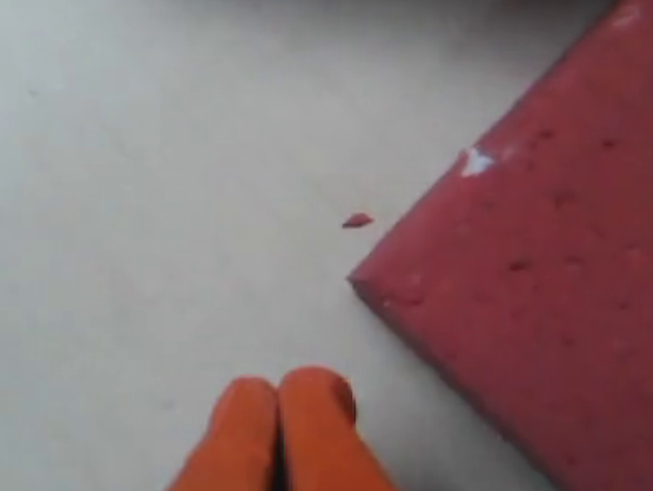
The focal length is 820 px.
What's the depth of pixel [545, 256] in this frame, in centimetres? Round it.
11 centimetres
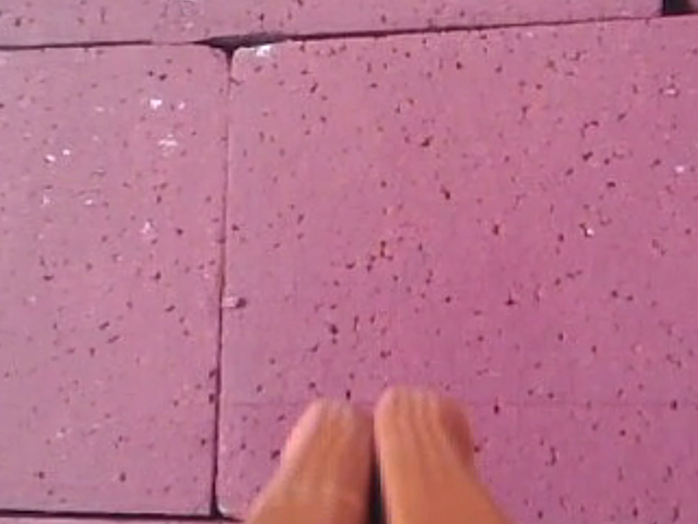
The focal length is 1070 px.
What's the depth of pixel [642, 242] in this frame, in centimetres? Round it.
25 centimetres
